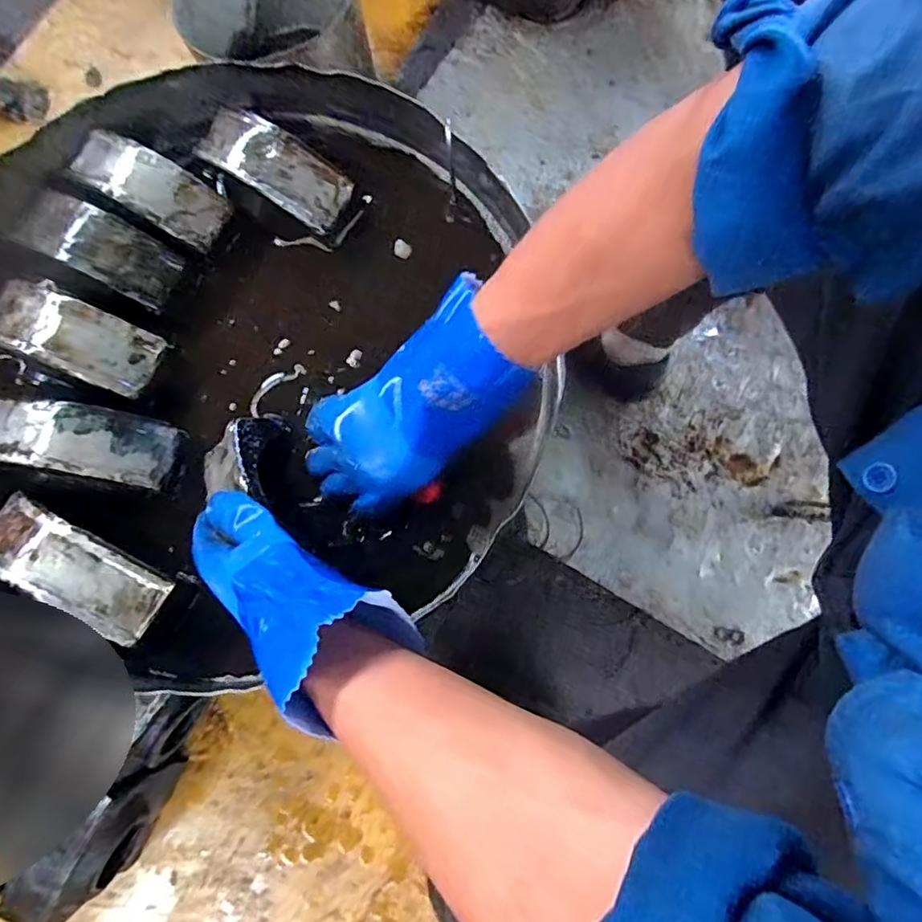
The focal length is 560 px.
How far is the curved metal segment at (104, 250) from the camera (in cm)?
52.0
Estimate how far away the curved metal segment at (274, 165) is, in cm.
52.8
